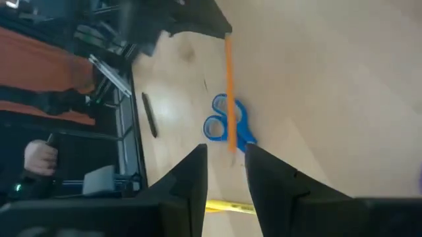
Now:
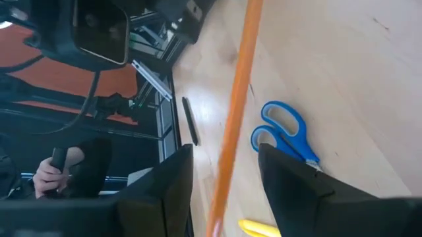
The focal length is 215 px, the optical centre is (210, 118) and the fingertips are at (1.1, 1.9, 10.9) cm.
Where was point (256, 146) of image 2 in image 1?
[207, 133]
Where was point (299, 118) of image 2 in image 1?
[241, 107]
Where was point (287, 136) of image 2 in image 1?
[232, 123]
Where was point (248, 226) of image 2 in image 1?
[207, 205]
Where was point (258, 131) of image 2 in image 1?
[209, 121]
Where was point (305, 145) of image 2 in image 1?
[246, 129]
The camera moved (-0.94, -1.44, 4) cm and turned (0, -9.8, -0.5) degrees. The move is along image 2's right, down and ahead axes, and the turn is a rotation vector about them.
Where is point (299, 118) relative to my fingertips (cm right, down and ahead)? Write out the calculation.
Match in image 1: (241, 107)
Lens distortion: small
With the camera's turn undone = (241, 107) rotated by (0, 9.8, 0.5) degrees = (280, 107)
Parallax in x = 280 - 299 = -19 px
Pixels from centre = 280 - 210 = 70 px
Depth = (focal length × move right - pixels from centre × move ahead) / parallax = (215 × (-0.94) - 70 × 4) / (-19) = (-202.1 - 280) / (-19) = -482.1 / (-19) = 25.4 cm
Right of the camera = (x - centre x) × depth / focal length = (299 - 210) × 25.4 / 215 = 10.5 cm
Down from the camera = (y - centre y) × depth / focal length = (118 - 118) × 25.4 / 215 = 0.0 cm
Offset = (right, down, depth) - fingertips = (10.5, 0.0, 25.4) - (1.1, 1.9, 10.9) = (9.4, -1.9, 14.5) cm
Would closing now pinch that exact spot? no
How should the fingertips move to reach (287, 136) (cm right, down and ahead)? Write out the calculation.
Match in image 1: (232, 123)
Lens distortion: small
With the camera's turn undone = (232, 123) rotated by (0, 9.8, 0.5) degrees = (270, 124)
Parallax in x = 270 - 287 = -17 px
Pixels from centre = 270 - 210 = 60 px
Depth = (focal length × move right - pixels from centre × move ahead) / parallax = (215 × (-0.94) - 60 × 4) / (-17) = (-202.1 - 240) / (-17) = -442.1 / (-17) = 26.0 cm
Right of the camera = (x - centre x) × depth / focal length = (287 - 210) × 26.0 / 215 = 9.3 cm
Down from the camera = (y - centre y) × depth / focal length = (136 - 118) × 26.0 / 215 = 2.2 cm
Offset = (right, down, depth) - fingertips = (9.3, 2.2, 26.0) - (1.1, 1.9, 10.9) = (8.2, 0.3, 15.1) cm
Would closing now pinch that exact spot? no
